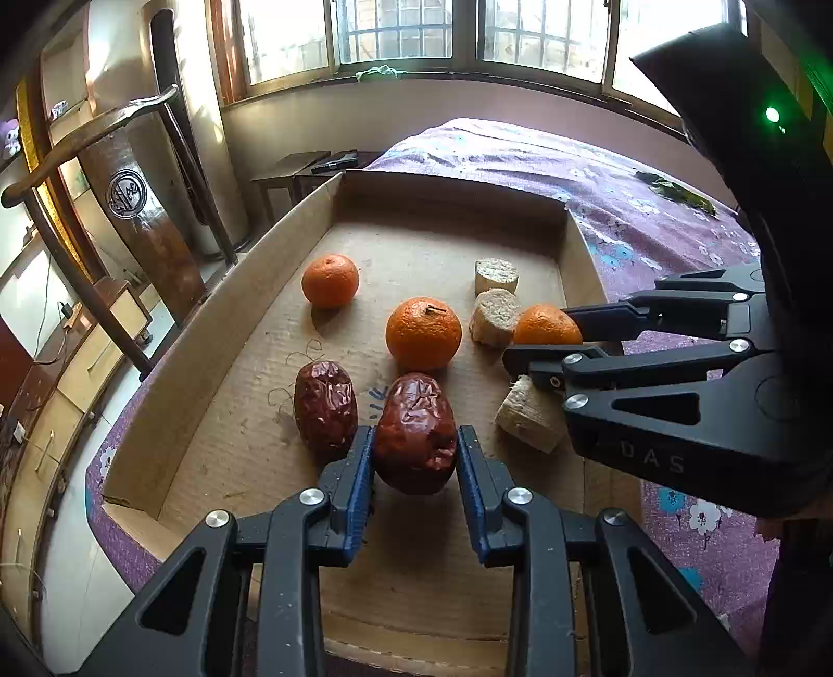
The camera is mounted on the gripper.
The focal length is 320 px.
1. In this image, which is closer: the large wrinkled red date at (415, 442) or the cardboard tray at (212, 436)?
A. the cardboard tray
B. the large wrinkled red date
B
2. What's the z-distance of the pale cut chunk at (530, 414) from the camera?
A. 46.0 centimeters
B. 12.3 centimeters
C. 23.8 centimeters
B
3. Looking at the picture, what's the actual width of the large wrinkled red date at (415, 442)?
2.8 centimeters
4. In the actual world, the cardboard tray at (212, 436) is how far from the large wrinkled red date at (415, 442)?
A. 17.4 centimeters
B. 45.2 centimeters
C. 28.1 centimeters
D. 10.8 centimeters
D
